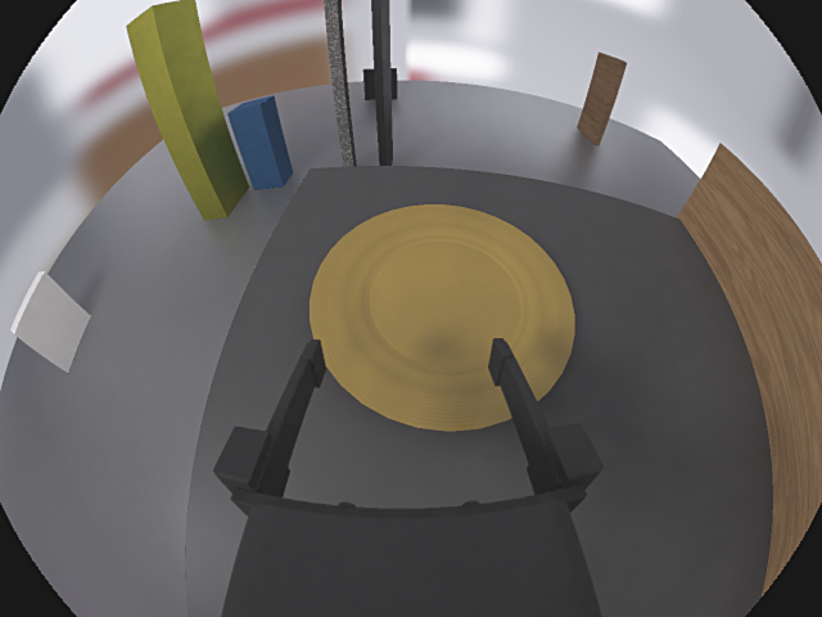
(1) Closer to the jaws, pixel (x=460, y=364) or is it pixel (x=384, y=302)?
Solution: pixel (x=460, y=364)
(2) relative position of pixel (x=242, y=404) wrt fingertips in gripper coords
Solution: left: 14.2 centimeters, down: 6.9 centimeters, forward: 1.6 centimeters
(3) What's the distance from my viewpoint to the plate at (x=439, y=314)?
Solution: 25.0 centimeters
